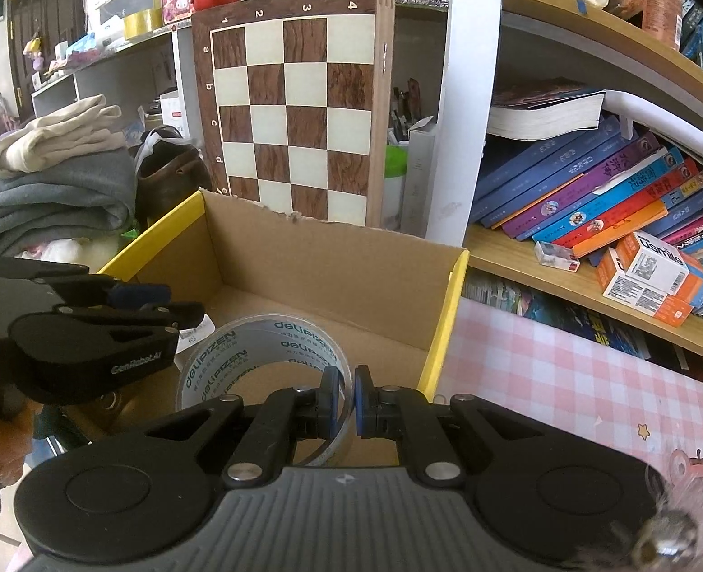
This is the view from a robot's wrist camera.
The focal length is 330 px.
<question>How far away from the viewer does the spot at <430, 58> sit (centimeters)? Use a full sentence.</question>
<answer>The estimated depth of the spot at <430, 58> from the camera is 43.7 centimeters.</answer>
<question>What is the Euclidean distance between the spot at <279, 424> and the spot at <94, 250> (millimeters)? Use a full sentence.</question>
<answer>The distance of the spot at <279, 424> from the spot at <94, 250> is about 308 millimeters.</answer>
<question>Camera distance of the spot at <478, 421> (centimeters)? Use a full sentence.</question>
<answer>The camera sees the spot at <478, 421> at a depth of 7.2 centimeters.</answer>
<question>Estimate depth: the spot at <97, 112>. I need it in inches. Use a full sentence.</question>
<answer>The depth of the spot at <97, 112> is 9.5 inches.</answer>
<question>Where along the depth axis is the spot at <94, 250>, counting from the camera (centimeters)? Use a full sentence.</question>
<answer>Looking through the camera, the spot at <94, 250> is about 25.9 centimeters away.</answer>
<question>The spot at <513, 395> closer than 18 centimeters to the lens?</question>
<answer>No.</answer>
